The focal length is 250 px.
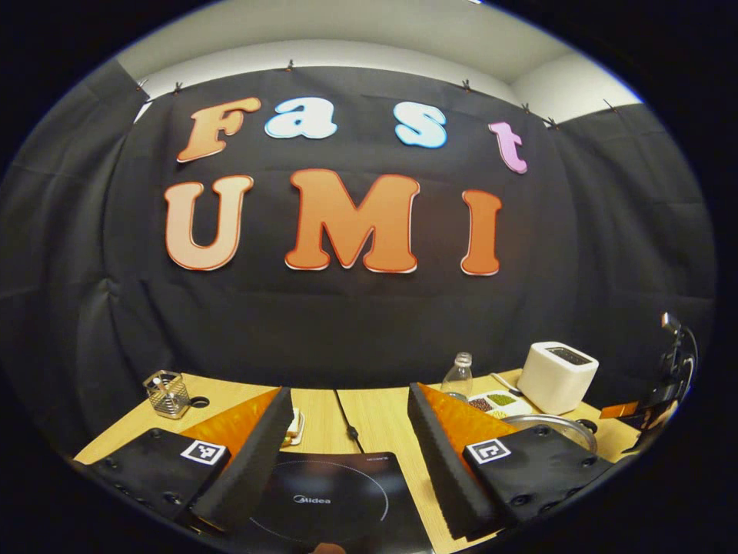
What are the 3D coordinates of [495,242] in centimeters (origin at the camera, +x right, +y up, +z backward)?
(40.0, 12.2, -69.5)

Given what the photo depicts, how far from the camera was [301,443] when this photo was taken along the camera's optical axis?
0.34 m

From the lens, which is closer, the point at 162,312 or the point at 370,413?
the point at 370,413

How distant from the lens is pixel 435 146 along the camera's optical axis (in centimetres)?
64.1

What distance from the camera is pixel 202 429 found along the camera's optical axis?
0.229ft

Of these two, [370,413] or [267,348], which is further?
[267,348]

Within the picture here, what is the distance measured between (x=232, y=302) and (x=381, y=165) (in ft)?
1.92

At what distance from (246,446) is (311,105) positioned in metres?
0.86

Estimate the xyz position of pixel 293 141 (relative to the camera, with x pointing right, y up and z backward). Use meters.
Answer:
(-0.201, 0.434, -0.571)

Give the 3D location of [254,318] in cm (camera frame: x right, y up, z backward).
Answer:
(-30.3, -12.6, -59.2)

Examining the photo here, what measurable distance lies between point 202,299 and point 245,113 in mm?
671

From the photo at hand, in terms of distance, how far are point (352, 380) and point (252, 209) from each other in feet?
1.98

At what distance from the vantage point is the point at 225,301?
1.891 ft

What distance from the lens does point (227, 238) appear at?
563 millimetres

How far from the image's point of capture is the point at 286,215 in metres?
0.58

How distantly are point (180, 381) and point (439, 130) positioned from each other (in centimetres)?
105.9

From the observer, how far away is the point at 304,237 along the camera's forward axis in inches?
23.23

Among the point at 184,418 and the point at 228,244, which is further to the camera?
the point at 228,244

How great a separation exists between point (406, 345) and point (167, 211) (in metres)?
0.84

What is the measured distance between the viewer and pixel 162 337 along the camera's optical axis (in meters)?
0.58

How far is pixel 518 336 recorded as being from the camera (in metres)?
0.75
